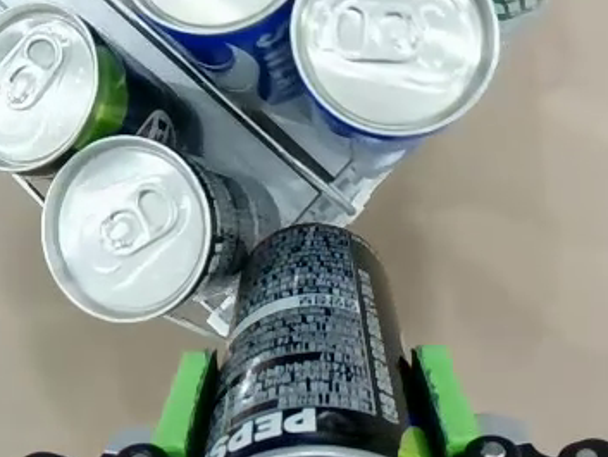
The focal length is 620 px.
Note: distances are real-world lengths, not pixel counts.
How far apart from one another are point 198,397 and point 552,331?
0.21 meters

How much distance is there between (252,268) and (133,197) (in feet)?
0.16

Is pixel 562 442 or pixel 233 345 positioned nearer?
pixel 233 345

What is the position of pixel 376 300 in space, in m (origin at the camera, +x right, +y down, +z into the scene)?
(0.020, 0.020, 0.170)

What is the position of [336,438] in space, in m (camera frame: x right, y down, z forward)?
(0.006, 0.039, 0.112)

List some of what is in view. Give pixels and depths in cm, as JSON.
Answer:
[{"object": "black can", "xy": [312, 413], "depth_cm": 11.7}]

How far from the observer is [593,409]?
11.63 inches

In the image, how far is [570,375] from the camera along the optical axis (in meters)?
0.29

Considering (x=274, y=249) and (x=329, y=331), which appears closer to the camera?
(x=329, y=331)

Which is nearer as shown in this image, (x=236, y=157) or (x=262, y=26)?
(x=262, y=26)

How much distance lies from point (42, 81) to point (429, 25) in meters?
0.11

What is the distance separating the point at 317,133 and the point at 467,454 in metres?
0.19

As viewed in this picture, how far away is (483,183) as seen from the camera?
0.29 meters

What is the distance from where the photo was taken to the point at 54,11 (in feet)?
0.55

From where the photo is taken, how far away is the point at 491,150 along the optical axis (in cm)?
28.8

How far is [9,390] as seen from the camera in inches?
12.20

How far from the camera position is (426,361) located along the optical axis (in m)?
0.15

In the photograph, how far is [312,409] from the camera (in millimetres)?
119
